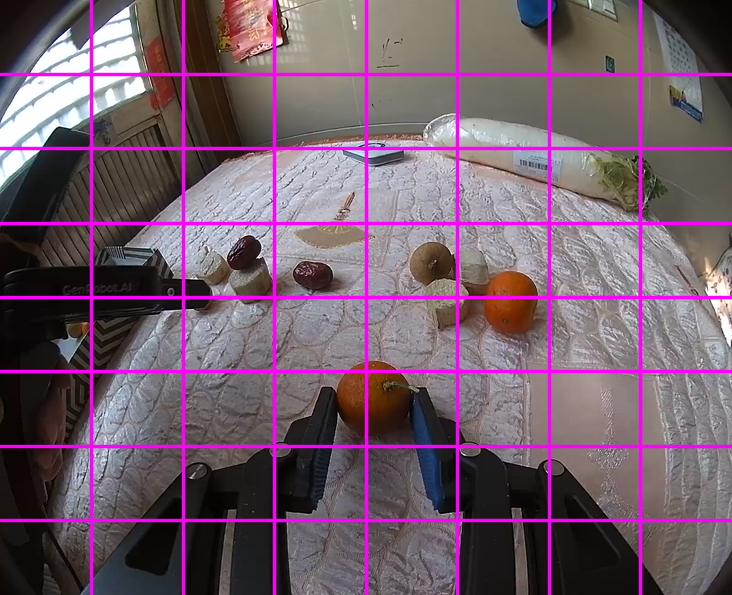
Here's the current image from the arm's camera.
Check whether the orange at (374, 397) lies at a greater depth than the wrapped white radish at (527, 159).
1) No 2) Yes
1)
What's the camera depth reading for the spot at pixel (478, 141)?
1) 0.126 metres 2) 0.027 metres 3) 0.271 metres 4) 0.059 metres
3)
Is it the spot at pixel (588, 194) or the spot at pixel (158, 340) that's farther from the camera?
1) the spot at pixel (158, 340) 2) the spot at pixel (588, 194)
2)
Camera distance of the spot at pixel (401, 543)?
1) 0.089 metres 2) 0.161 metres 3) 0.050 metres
1)
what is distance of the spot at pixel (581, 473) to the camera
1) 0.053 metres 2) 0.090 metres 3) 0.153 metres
2)
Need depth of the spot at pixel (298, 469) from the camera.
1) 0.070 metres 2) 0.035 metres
1)
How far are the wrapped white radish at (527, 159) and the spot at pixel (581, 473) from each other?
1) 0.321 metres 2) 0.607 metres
1)
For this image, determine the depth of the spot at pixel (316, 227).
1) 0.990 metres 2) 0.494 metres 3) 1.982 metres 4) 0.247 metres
4)
